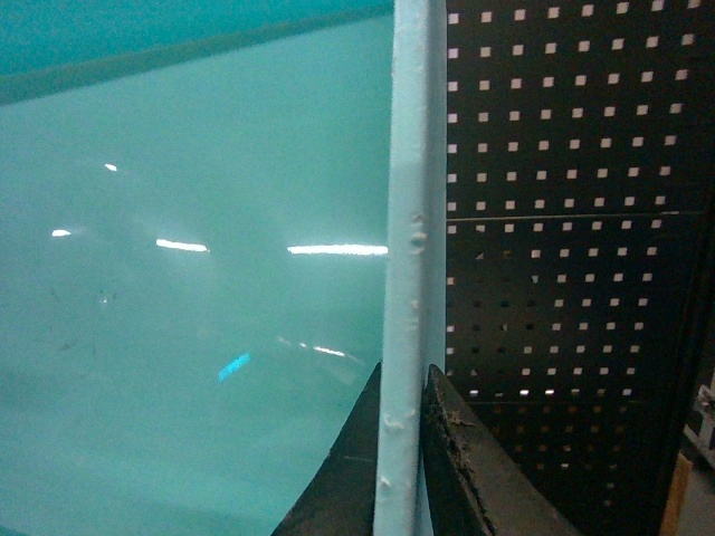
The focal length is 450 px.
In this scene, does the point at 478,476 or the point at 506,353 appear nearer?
the point at 478,476

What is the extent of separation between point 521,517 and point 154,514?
0.192 metres

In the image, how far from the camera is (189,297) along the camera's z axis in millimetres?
180

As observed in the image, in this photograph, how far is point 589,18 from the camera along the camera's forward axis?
503mm

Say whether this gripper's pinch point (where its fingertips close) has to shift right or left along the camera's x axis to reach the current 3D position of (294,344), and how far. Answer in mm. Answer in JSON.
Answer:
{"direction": "left", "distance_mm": 36}

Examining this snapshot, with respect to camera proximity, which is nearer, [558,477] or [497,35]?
[497,35]

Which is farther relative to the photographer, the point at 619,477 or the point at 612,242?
the point at 619,477

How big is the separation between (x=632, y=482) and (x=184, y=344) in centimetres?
78.0

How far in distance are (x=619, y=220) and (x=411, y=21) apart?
0.620 metres

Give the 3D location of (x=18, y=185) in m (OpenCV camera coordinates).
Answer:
(-0.145, -0.038, 0.186)

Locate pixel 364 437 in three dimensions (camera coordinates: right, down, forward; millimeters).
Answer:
(0, 27, 74)

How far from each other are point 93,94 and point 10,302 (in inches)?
3.72

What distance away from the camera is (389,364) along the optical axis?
7.4 centimetres

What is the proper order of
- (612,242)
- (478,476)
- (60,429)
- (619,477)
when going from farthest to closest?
1. (619,477)
2. (612,242)
3. (60,429)
4. (478,476)

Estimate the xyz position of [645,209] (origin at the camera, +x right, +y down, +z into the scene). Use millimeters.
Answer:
(357, -87, 566)

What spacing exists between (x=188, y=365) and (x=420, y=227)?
0.145 m

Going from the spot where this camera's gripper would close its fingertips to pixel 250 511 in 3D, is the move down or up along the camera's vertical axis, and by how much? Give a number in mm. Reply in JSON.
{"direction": "down", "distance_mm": 79}

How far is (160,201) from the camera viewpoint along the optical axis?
181 millimetres

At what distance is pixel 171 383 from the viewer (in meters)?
0.181

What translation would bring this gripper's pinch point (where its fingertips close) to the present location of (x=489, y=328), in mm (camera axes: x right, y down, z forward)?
(171, 52, 544)

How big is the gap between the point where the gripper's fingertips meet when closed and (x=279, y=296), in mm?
84

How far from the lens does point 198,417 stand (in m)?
0.179

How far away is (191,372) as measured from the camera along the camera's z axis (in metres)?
0.178

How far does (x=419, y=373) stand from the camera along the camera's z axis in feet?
0.248

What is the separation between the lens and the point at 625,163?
0.532m

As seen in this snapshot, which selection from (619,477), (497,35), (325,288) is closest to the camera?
(325,288)

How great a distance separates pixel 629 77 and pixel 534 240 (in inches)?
8.43
